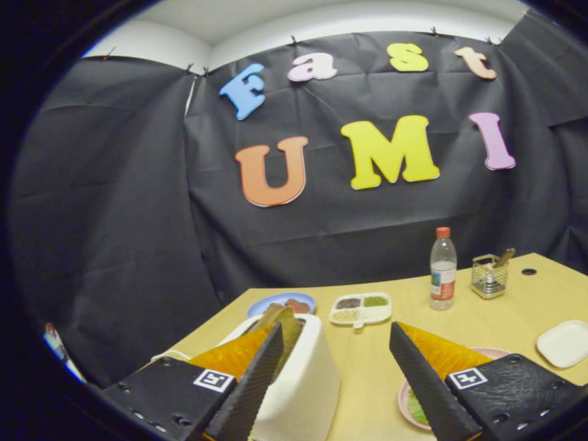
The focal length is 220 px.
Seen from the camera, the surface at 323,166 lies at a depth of 34in.
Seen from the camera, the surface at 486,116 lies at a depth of 24in.
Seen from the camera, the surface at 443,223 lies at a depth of 29in.
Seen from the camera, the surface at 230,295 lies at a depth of 38in.
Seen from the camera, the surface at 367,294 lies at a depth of 24in.
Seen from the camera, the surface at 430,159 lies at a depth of 29in.
